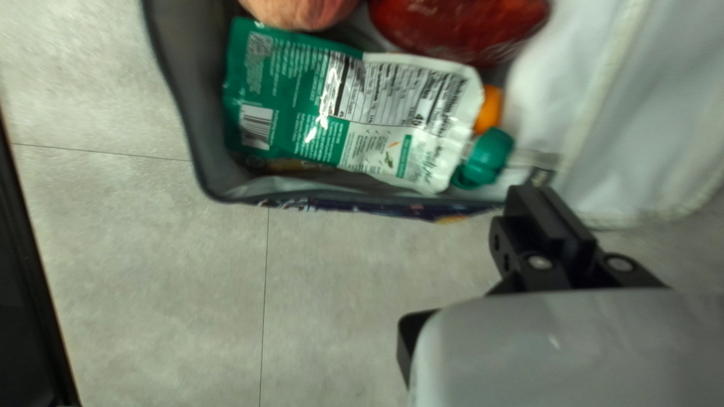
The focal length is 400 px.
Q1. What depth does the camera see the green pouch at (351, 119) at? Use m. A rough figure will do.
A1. 0.22 m

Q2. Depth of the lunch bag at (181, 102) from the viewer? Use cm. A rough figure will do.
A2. 18 cm

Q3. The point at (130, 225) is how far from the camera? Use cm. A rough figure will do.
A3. 31 cm

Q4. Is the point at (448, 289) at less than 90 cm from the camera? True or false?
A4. true

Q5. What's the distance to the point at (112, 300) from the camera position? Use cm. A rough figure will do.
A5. 34 cm

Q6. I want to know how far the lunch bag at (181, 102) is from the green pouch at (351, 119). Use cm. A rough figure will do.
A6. 8 cm

